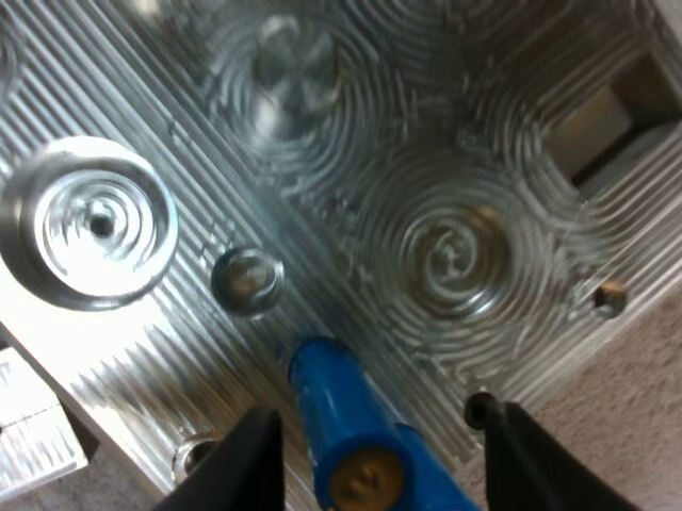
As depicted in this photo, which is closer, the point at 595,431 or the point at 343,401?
the point at 343,401

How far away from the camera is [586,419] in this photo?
0.248 meters

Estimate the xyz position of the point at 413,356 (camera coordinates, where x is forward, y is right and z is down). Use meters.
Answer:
(0.173, 0.017, 0.024)

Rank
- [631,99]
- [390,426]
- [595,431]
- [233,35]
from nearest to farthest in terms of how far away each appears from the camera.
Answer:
[390,426]
[233,35]
[631,99]
[595,431]

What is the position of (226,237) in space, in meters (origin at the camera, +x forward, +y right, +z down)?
(0.161, -0.031, -0.007)

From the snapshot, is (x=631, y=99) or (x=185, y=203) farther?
(x=631, y=99)

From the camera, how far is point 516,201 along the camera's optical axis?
6.85 inches

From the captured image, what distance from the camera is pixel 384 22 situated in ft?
0.531

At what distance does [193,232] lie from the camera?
0.524 ft

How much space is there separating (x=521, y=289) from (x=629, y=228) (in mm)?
35

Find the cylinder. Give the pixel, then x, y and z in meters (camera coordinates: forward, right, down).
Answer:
[336,409], at (0.131, -0.003, 0.029)

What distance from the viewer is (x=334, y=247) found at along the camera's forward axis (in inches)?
6.55

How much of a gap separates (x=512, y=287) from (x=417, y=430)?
0.152ft

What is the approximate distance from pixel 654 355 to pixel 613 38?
131 mm

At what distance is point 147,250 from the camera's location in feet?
0.523

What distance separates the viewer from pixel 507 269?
0.176 meters

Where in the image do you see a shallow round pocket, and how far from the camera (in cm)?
(453, 257), 17.3 cm

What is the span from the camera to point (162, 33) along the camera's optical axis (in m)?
0.153
